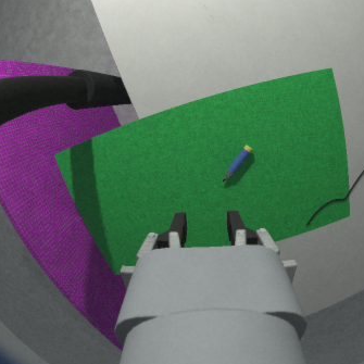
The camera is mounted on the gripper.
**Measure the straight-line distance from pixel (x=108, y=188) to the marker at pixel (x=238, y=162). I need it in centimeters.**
It's about 30.9 cm.

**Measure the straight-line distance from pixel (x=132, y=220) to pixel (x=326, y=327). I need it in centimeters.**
It's about 248.6 cm.

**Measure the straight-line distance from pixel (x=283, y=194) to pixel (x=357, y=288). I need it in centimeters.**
It's about 53.3 cm.

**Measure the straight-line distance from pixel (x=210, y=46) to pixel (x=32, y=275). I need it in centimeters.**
It's about 250.0 cm.

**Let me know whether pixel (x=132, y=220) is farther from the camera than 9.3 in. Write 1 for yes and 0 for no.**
1

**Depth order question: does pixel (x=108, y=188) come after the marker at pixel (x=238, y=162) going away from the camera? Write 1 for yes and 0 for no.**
1

